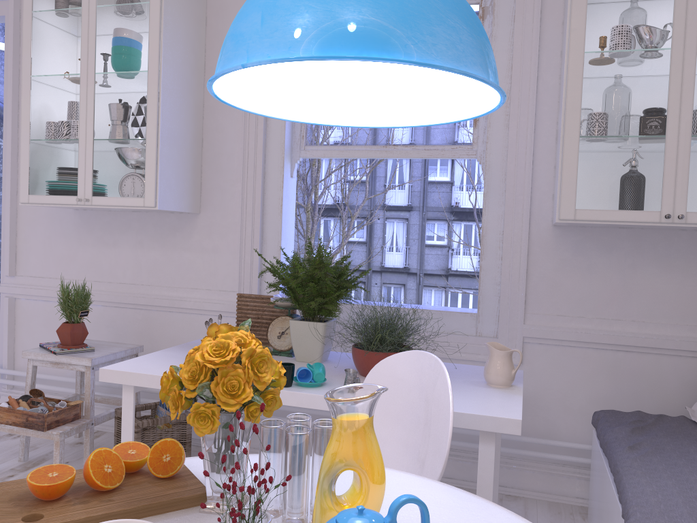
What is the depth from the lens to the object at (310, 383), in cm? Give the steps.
Edge pixels: (293, 380), (325, 382)
Real size parallel to the image plane ≈ 11.1 cm
Size in pixels = √((325 − 293)² + (382 − 380)²) = 32 px
Focal length ≈ 600 px
Depth = focal length × real size / size in pixels = 600 × 11.1 / 32 = 208.1 cm
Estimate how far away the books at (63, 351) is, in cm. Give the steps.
Edge pixels: (41, 347), (94, 347)
Real size parallel to the image plane ≈ 26.1 cm
Size in pixels = 94 − 41 = 53 px
Depth = focal length × real size / size in pixels = 600 × 26.1 / 53 = 295.5 cm
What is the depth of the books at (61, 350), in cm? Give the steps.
Edge pixels: (41, 347), (94, 348)
Real size parallel to the image plane ≈ 26.1 cm
Size in pixels = √((94 − 41)² + (348 − 347)²) = 53 px
Depth = focal length × real size / size in pixels = 600 × 26.1 / 53 = 295.5 cm
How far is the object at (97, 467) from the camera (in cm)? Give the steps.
Edge pixels: (28, 485), (184, 452)
Real size parallel to the image plane ≈ 31.0 cm
Size in pixels = √((184 − 28)² + (485 − 452)²) = 159 px
Depth = focal length × real size / size in pixels = 600 × 31.0 / 159 = 117.0 cm
